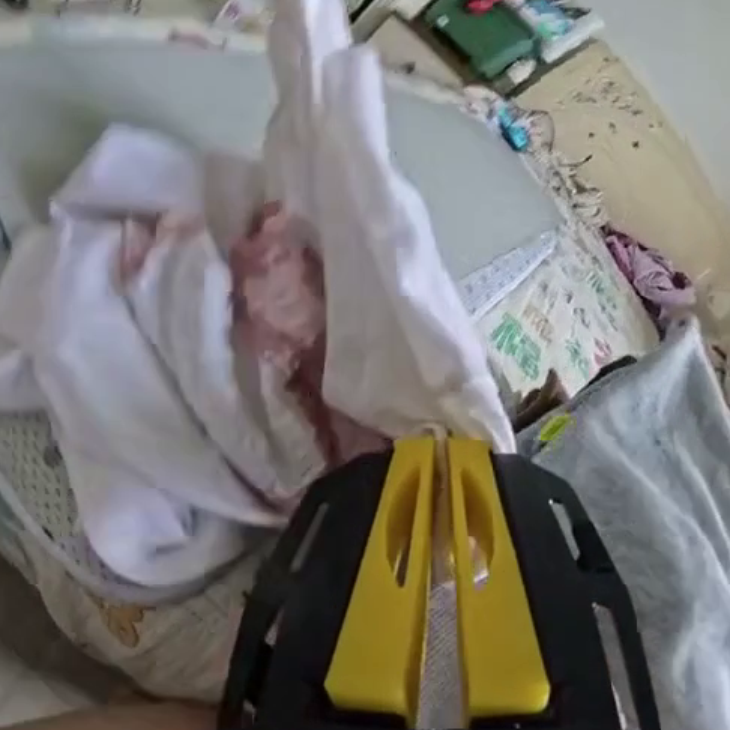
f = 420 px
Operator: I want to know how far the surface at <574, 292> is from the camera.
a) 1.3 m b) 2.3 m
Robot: a)
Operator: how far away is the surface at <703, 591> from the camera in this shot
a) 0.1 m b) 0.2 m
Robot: b)
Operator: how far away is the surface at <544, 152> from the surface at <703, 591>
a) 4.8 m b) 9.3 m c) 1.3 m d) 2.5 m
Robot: d)
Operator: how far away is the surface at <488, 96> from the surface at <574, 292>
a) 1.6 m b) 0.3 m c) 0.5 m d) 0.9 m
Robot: a)
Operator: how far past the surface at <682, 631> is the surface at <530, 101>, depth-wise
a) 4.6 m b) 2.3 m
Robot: b)
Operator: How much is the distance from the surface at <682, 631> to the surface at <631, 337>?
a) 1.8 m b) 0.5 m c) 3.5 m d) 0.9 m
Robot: a)
